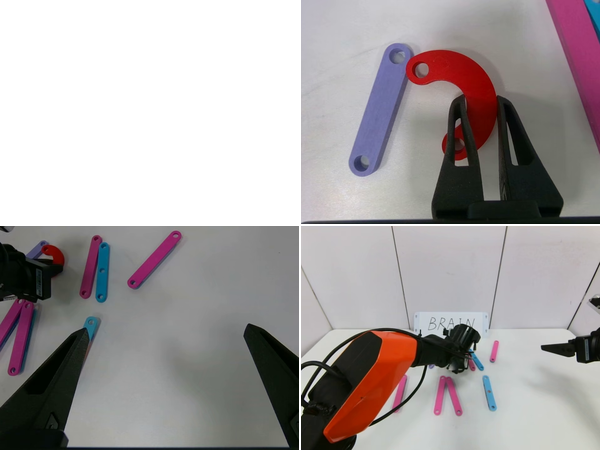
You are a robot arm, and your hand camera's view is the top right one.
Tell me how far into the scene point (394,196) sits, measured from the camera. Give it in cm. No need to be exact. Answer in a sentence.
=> The depth is 14 centimeters.
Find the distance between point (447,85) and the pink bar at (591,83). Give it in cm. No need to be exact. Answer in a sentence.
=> They're about 9 centimeters apart.
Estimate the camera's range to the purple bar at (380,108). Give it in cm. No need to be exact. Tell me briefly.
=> Maybe 13 centimeters.
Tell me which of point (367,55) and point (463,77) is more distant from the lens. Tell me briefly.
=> Point (367,55).
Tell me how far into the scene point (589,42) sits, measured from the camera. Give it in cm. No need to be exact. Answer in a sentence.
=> I'd say 11 centimeters.
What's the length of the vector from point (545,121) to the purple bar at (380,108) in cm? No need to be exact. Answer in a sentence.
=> That's roughly 10 centimeters.
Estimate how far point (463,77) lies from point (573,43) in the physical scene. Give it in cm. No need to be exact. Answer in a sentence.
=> They're about 7 centimeters apart.
